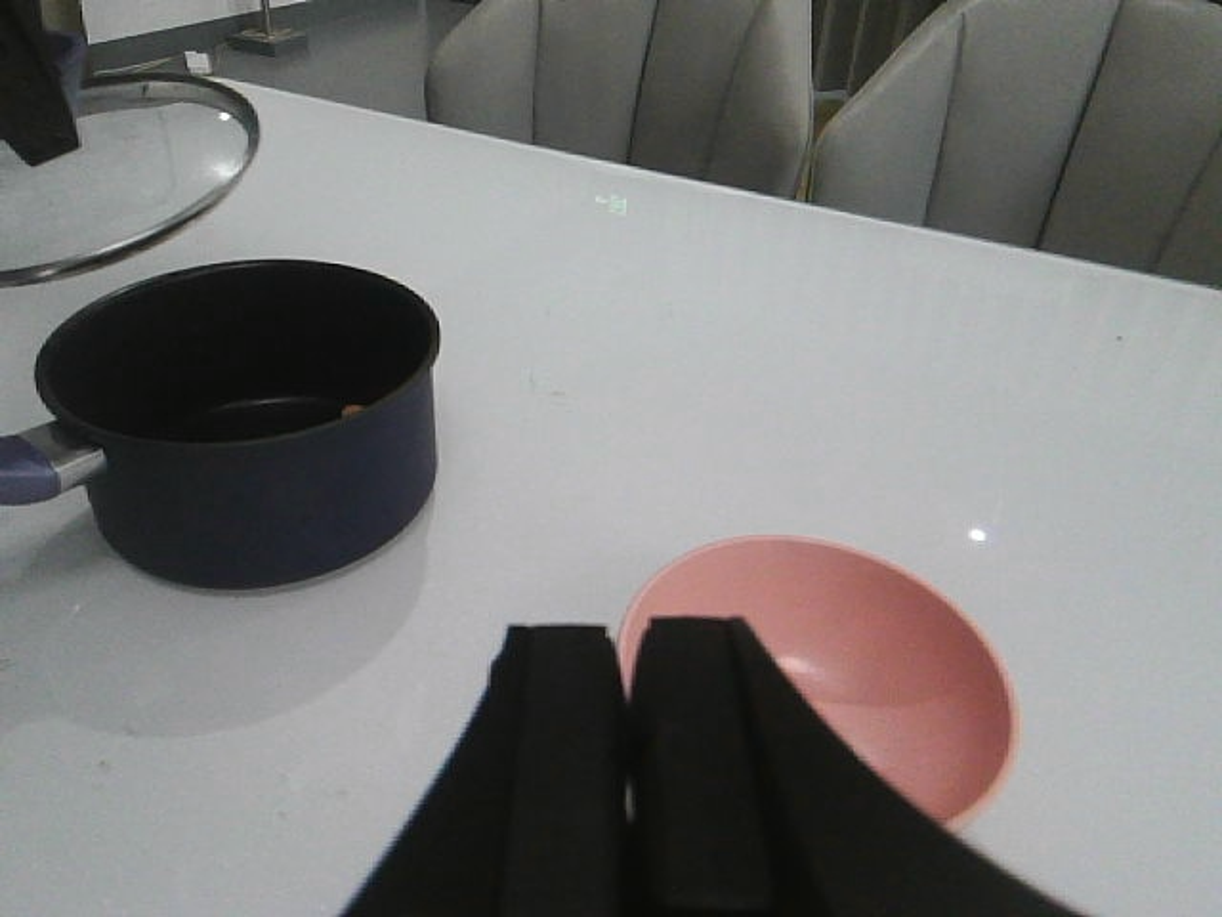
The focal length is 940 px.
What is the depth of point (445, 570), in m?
0.43
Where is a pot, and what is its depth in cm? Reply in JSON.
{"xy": [239, 405], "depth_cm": 52.5}
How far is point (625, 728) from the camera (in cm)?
9.6
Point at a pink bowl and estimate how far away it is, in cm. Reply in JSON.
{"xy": [881, 654], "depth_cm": 36.9}
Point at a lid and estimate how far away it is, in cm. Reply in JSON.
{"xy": [128, 119], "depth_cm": 44.2}
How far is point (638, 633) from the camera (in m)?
0.35
